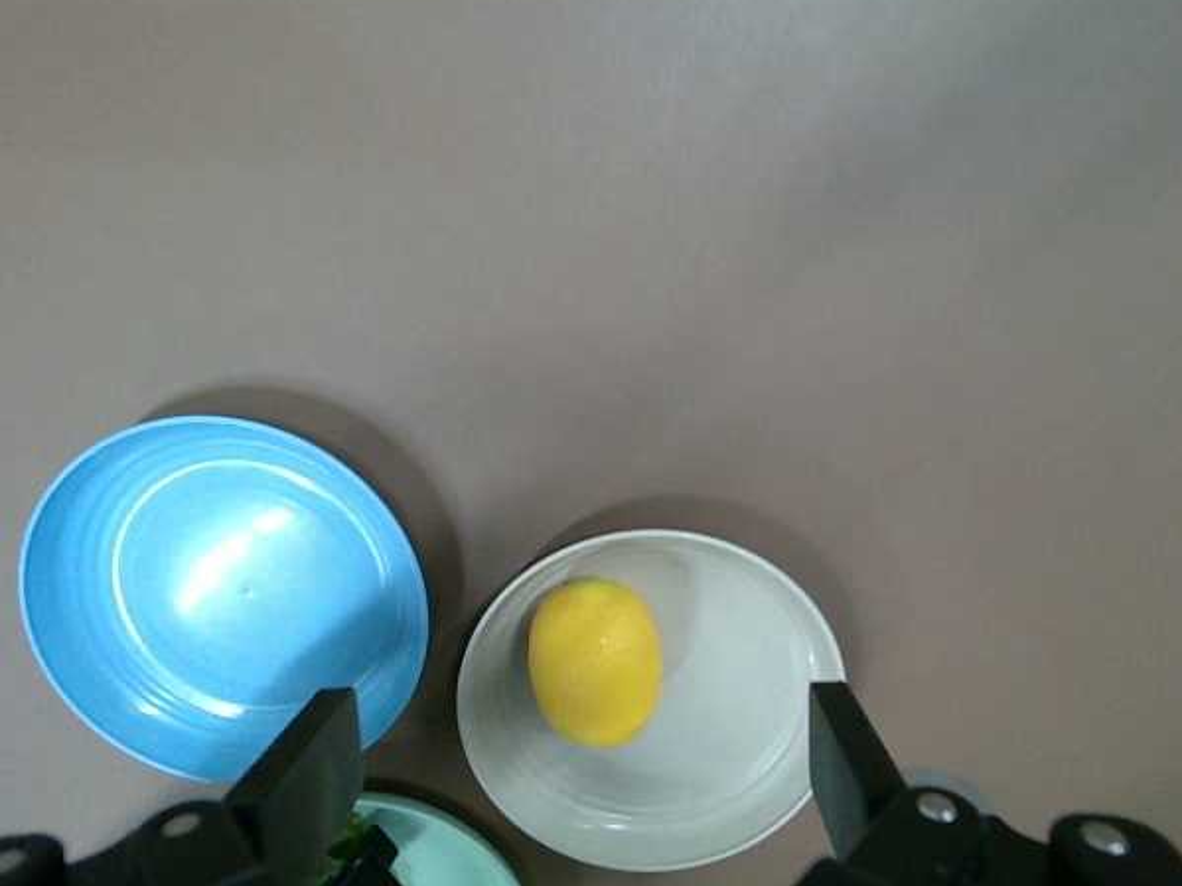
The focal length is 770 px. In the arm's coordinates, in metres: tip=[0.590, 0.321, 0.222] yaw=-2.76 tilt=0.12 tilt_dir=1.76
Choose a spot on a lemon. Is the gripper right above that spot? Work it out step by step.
Lemon: at (594, 656)
Where the gripper would land: (619, 434)
Offset right in the image ≈ -0.011 m
Offset up in the image ≈ -0.087 m
Image right, in the arm's axes = (cos(yaw), sin(yaw)) = (cos(-2.76), sin(-2.76)) = (-0.928, -0.372)
Image up, in the arm's axes = (-sin(yaw), cos(yaw)) = (0.372, -0.928)
Move = offset right * image right + offset up * image up = -0.011 * (-0.928, -0.372) + (-0.087) * (0.372, -0.928) = (-0.022, 0.085) m
Goal = tip + move = (0.590, 0.321) + (-0.022, 0.085) = (0.568, 0.406) m
Distance to move = sqrt((-0.022)^2 + 0.085^2) = 0.088 m
Lined up (within 0.02 m)? 0.088 >= 0.02, so no
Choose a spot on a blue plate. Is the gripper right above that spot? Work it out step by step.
Blue plate: at (218, 573)
Where the gripper would land: (619, 434)
Offset right in the image ≈ -0.200 m
Offset up in the image ≈ -0.063 m
Image right, in the arm's axes = (cos(yaw), sin(yaw)) = (cos(-2.76), sin(-2.76)) = (-0.928, -0.372)
Image up, in the arm's axes = (-sin(yaw), cos(yaw)) = (0.372, -0.928)
Move = offset right * image right + offset up * image up = -0.200 * (-0.928, -0.372) + (-0.063) * (0.372, -0.928) = (0.162, 0.133) m
Goal = tip + move = (0.590, 0.321) + (0.162, 0.133) = (0.752, 0.454) m
Distance to move = sqrt(0.162^2 + 0.133^2) = 0.210 m
Lined up (within 0.02 m)? 0.210 >= 0.02, so no
